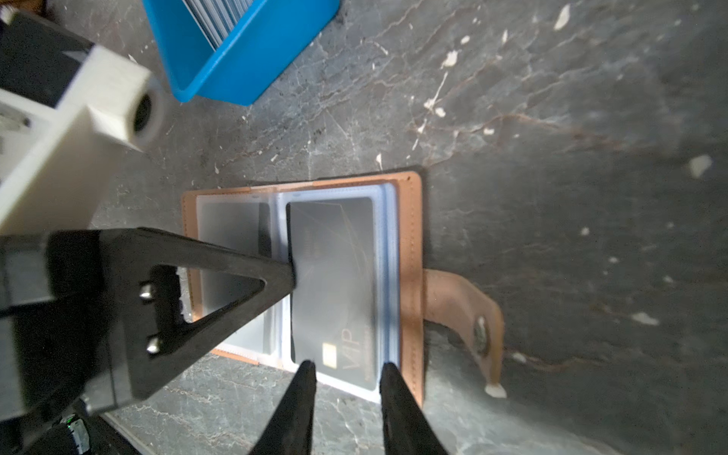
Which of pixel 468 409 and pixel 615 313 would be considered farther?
pixel 468 409

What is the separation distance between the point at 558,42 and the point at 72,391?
21.5cm

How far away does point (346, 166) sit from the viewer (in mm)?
132

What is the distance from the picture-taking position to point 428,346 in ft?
0.393

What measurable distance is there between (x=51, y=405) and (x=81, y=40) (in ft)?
0.426

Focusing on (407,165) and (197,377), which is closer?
(407,165)

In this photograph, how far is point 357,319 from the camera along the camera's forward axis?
0.125 m

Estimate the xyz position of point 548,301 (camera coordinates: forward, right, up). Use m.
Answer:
(0.101, 0.070, -0.026)

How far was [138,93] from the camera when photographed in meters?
0.103

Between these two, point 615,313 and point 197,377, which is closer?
point 615,313

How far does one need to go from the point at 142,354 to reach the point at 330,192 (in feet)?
0.334

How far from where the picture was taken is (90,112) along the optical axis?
96mm

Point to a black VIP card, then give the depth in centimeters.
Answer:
(335, 267), 12.8 centimeters

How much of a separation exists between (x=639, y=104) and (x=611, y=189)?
2.6cm

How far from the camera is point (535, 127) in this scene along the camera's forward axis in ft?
0.329

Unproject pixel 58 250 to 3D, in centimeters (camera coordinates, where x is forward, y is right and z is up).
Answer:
(7.3, -9.5, -0.7)

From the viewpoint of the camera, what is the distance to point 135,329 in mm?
96

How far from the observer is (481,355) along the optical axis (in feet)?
0.364
